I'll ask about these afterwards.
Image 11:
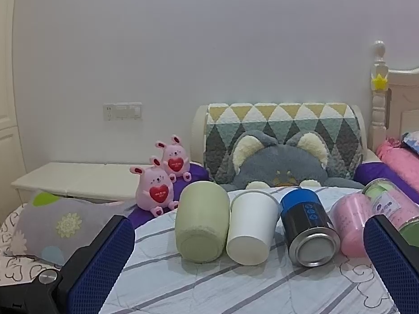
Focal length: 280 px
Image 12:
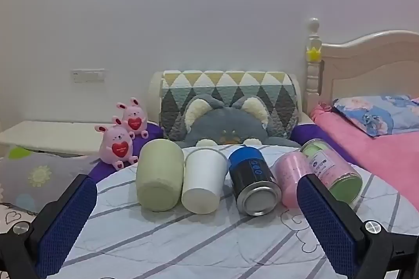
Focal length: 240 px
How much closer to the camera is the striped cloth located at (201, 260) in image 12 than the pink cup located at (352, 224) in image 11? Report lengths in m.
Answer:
0.08
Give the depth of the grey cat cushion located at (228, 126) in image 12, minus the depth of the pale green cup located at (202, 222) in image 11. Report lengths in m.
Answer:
0.65
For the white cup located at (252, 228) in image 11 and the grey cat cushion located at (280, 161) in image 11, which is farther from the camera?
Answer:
grey cat cushion
